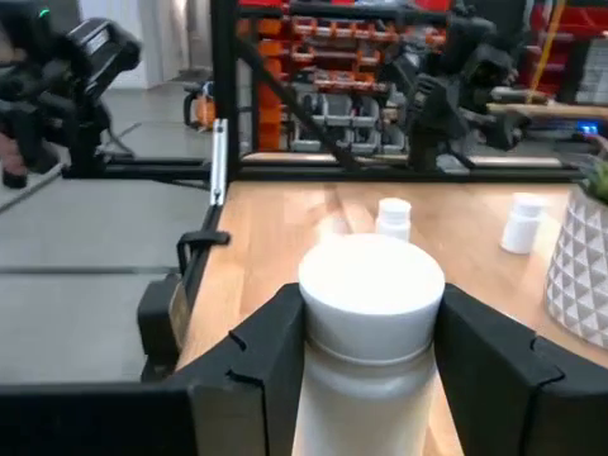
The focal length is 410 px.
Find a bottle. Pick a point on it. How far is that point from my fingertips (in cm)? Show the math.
Where the fingertips would meet: at (366, 301), depth ≈ 10.9 cm
Bottle: at (393, 223), depth ≈ 46.5 cm
Ahead = object depth - fingertip depth = 46.5 - 10.9 = 35.6 cm
Right of the fingertips ≈ 6.5 cm
Down from the fingertips ≈ -2.7 cm
Straight-line distance = sqrt(ahead^2 + right^2 + down^2) = sqrt(35.6^2 + 6.5^2 + (-2.7)^2) = 36.3 cm
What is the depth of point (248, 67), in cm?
65.2
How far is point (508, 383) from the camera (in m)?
0.065
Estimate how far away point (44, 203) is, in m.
2.707
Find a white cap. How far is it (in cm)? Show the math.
Pixel: (370, 279)
Edges: (305, 299), (440, 299)
Apparent size = 440 - 305 = 135 px
Physical size ≈ 3.0 cm
Distance from the camera = focal length * physical size / apparent size = 410 * 3.0 / 135 = 9.1 cm
